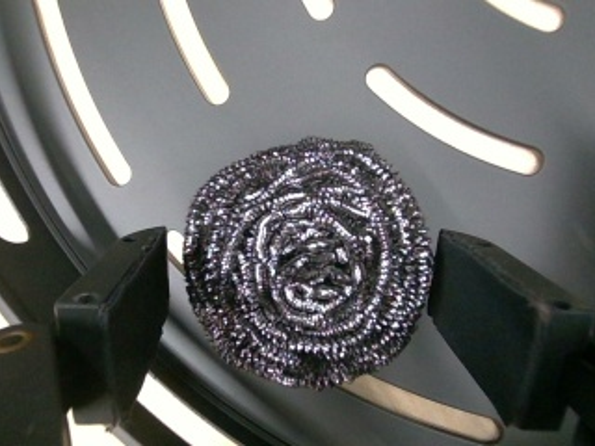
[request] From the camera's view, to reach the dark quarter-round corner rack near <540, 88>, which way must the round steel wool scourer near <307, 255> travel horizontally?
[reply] right
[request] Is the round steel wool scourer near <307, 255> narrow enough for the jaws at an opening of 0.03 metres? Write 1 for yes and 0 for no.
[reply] 0
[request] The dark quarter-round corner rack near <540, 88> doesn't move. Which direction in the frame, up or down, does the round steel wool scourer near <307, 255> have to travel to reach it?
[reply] up
